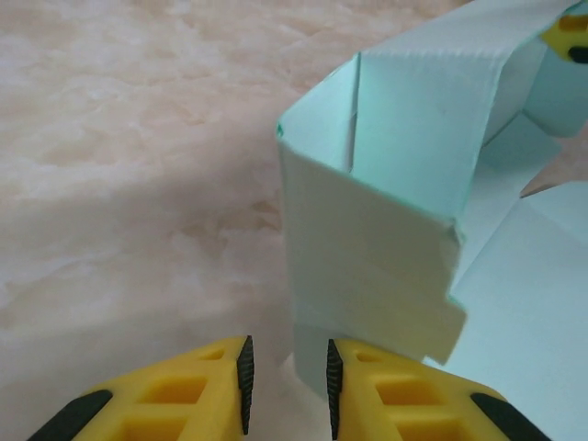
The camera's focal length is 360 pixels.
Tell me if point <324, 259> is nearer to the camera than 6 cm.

no

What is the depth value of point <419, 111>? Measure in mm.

91 mm

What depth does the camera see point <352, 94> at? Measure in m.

0.098 m

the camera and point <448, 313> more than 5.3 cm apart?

yes

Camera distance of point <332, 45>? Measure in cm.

30.0 cm

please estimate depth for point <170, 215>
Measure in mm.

171 mm

